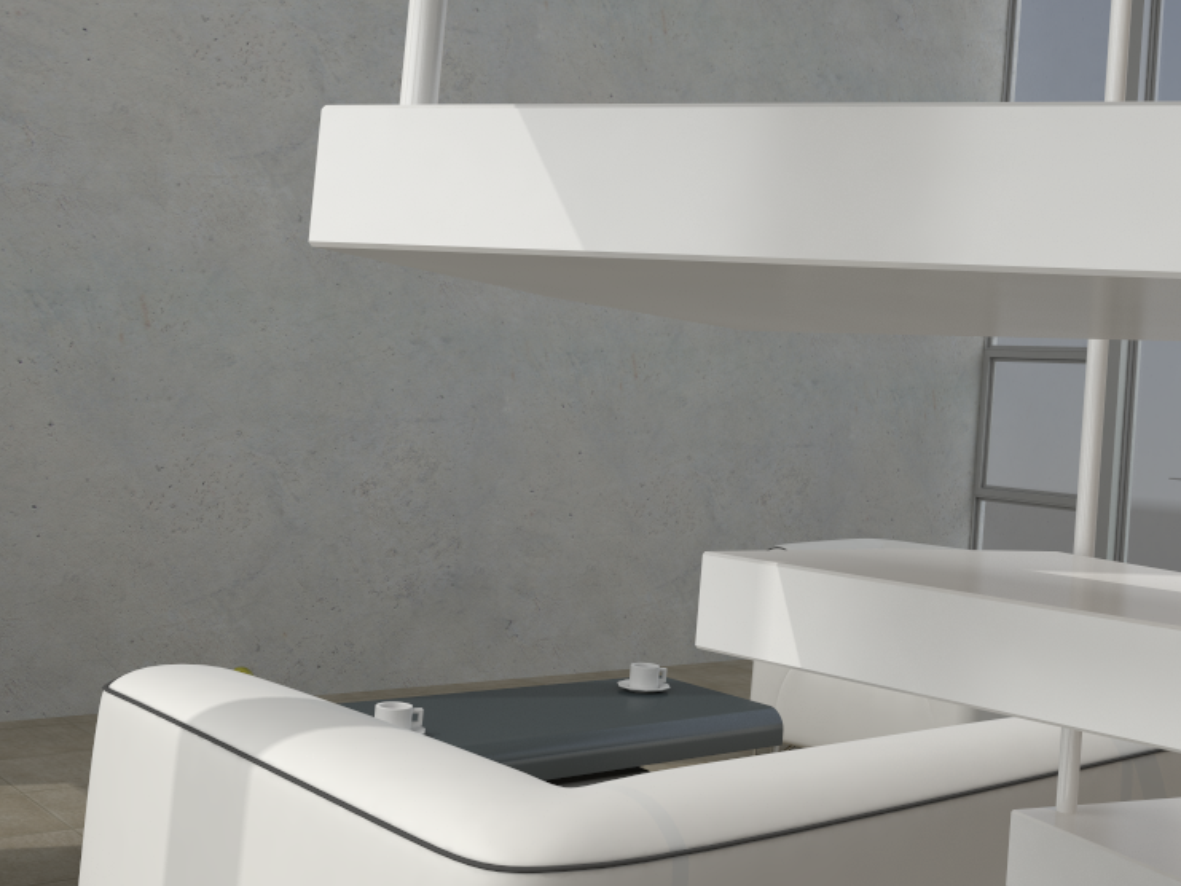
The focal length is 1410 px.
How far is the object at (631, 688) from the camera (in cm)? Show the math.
Edge pixels: (616, 685), (670, 688)
Actual span ≈ 13.7 cm
Apparent span = √((670 − 616)² + (688 − 685)²) = 54 px
Depth = focal length × actual span ÷ apparent span = 1410 × 13.7 ÷ 54 = 357.7 cm
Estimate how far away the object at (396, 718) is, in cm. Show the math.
Edge pixels: (374, 708), (422, 720)
Actual span ≈ 10.2 cm
Apparent span = √((422 − 374)² + (720 − 708)²) = 49 px
Depth = focal length × actual span ÷ apparent span = 1410 × 10.2 ÷ 49 = 293.5 cm
